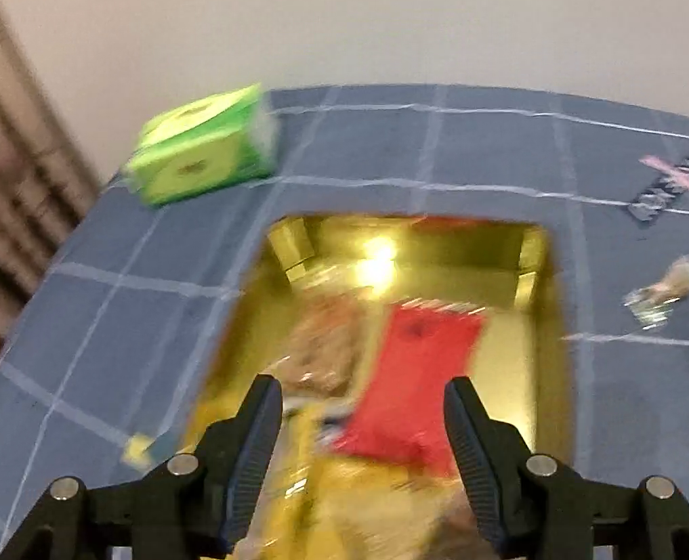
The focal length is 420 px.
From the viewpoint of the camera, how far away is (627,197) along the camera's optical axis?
0.282 meters

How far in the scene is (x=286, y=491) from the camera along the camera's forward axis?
0.170m

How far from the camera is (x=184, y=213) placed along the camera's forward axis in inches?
14.68

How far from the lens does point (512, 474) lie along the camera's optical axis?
0.234ft

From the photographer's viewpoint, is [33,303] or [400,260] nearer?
[400,260]

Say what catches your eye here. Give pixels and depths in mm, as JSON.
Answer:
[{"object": "red packet", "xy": [415, 382], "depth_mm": 207}, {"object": "lime-green tissue pack", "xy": [198, 154], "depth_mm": 347}]

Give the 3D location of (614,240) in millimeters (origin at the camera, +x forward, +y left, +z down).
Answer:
(260, -199, -29)

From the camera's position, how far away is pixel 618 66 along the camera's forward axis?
0.332 meters

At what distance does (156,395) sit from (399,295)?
18.0 centimetres

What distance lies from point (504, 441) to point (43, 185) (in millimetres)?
900

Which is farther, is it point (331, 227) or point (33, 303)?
point (33, 303)

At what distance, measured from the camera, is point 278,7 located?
1.320 feet

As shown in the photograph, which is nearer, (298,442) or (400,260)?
(298,442)

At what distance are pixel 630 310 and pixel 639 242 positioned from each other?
66 mm

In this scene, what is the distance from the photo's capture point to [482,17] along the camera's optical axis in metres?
0.352

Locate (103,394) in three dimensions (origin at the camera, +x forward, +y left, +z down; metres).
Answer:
(0.268, 0.182, 0.086)

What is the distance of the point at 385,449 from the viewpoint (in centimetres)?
18.2

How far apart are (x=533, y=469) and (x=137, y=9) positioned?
639 mm
